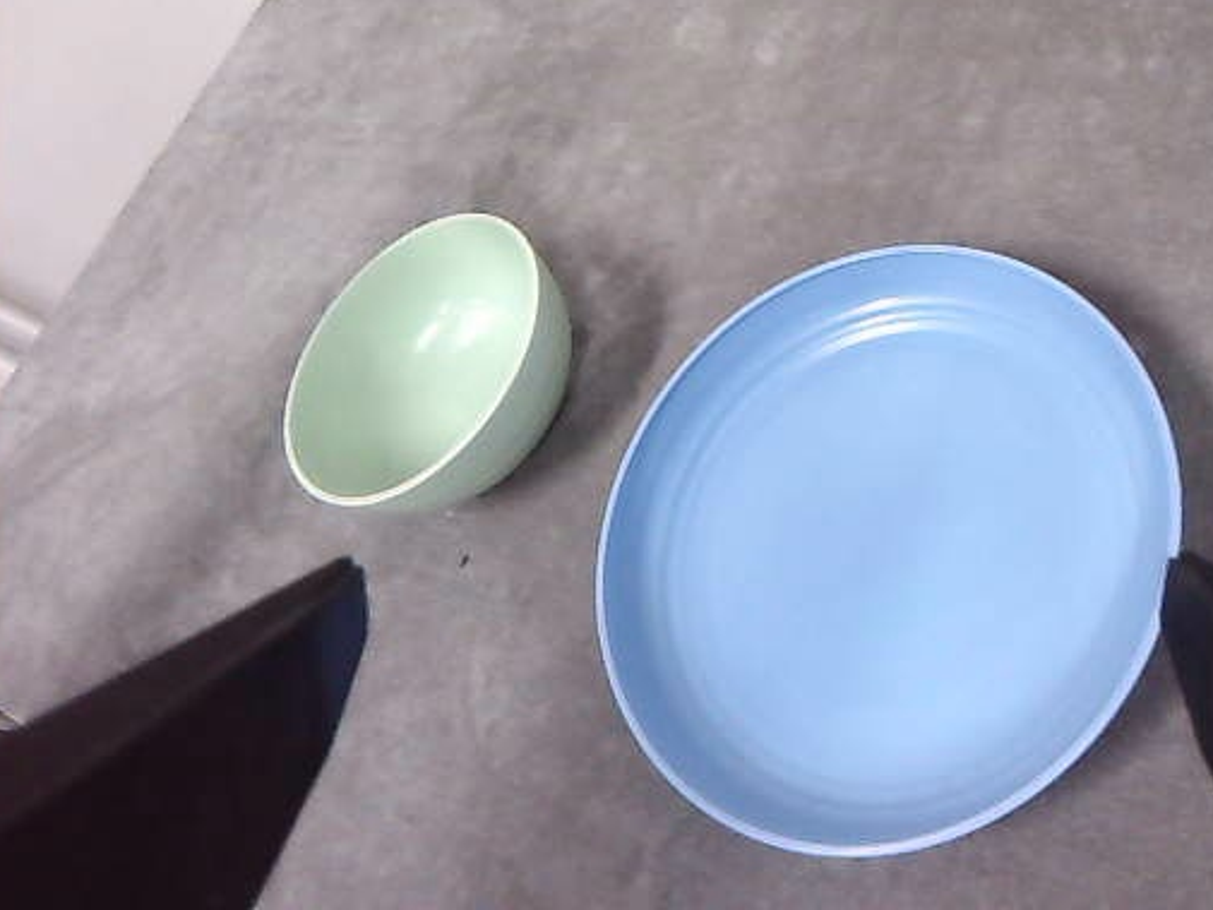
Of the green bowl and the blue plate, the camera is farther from the green bowl.
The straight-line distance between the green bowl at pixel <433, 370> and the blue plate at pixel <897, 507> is 0.264 meters.
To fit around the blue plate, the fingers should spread 0.188 meters.
